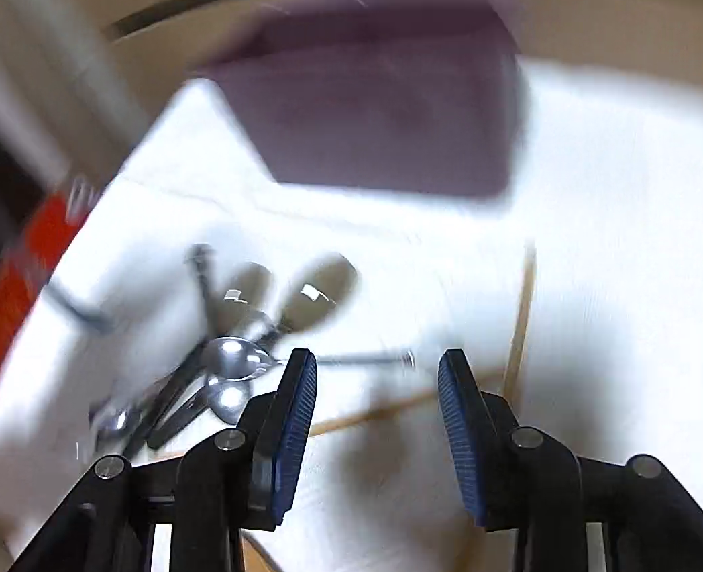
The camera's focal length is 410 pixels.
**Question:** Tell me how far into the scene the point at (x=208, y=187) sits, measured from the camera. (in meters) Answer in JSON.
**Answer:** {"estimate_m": 0.314}

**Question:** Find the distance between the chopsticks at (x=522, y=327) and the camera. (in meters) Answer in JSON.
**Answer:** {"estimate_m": 0.185}

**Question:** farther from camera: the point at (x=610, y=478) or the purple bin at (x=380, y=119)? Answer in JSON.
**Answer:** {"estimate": "purple bin at (x=380, y=119)"}

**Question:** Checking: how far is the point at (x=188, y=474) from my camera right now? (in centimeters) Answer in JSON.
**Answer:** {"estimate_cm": 6.8}

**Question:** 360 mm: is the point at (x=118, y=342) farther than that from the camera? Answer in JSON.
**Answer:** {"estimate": false}

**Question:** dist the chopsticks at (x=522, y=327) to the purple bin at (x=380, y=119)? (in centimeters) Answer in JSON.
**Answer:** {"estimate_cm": 12.2}

